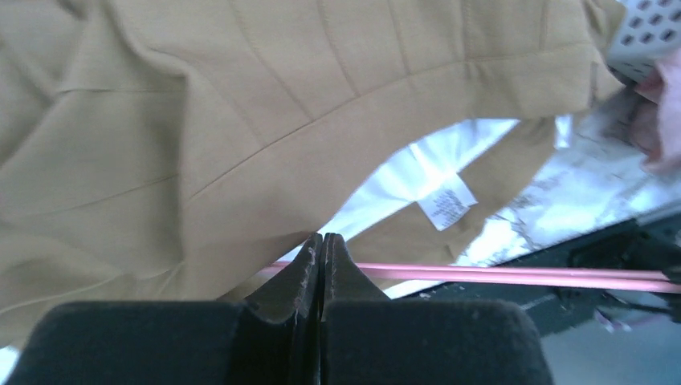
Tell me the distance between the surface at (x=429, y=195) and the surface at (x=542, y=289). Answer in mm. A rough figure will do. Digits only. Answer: 222
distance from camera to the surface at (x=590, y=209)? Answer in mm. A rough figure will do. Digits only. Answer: 384
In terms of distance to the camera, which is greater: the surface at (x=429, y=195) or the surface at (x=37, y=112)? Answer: surface at (x=429, y=195)
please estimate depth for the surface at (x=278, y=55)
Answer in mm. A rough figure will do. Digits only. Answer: 166
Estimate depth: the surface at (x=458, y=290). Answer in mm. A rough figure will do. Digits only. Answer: 355
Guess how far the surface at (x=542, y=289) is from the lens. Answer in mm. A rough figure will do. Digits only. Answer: 393
